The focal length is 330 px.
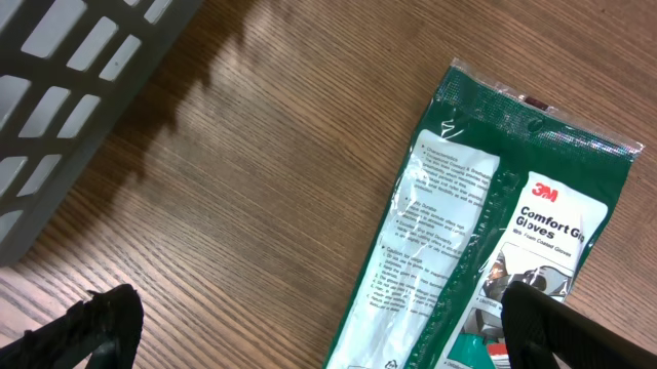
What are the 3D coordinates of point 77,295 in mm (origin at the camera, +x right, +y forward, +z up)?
(-172, 225, -75)

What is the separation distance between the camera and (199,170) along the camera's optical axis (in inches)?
8.67

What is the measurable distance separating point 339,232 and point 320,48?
0.121 metres

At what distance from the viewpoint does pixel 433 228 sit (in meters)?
0.207

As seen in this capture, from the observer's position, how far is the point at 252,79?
217mm

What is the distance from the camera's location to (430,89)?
21.8cm

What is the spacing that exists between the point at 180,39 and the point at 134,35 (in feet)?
0.195

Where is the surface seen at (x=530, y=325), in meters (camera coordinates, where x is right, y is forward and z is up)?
(0.049, 0.080, -0.034)

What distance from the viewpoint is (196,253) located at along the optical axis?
22.3 centimetres

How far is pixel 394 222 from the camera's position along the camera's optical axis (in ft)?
0.686

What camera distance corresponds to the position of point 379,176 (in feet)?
0.723

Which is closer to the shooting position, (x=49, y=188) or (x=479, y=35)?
(x=49, y=188)

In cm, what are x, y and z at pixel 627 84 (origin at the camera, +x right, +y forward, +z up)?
(19.7, 21.7, 6.7)

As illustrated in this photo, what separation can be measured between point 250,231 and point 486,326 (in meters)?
0.165

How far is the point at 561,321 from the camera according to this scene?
0.227 feet

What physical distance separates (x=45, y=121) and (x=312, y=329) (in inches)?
7.41

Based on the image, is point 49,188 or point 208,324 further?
point 208,324

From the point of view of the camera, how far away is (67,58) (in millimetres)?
134

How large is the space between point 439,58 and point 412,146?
0.198 ft

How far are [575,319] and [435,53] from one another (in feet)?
0.619
